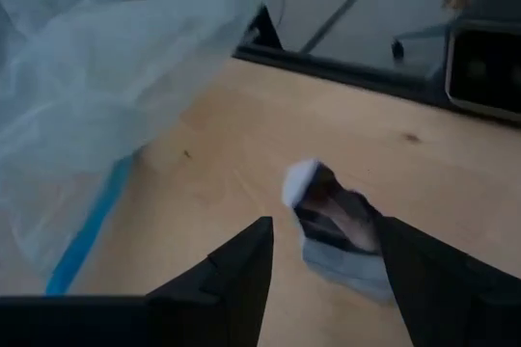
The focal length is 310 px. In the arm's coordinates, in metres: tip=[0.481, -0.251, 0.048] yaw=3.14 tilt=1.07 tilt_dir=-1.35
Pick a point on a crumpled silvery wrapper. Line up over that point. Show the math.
Crumpled silvery wrapper: pixel (332, 226)
Spot straight below the gripper: (356, 266)
Error right in the image ≈ -0.009 m
Error up in the image ≈ 0.020 m
Image right, in the arm's axes = (cos(yaw), sin(yaw)) = (cos(3.14), sin(3.14)) = (-1.000, 0.002)
Image up, in the arm's axes = (-sin(yaw), cos(yaw)) = (-0.002, -1.000)
Move = error right × image right + error up × image up = -0.009 × (-1.000, 0.002) + 0.020 × (-0.002, -1.000) = (0.009, -0.020) m
Target = tip + move = (0.481, -0.251) + (0.009, -0.020) = (0.490, -0.271) m
Length of the move = √(0.009² + (-0.020)²) = 0.022 m
Already lined up (within 0.02 m)? 0.022 ≥ 0.02, so no
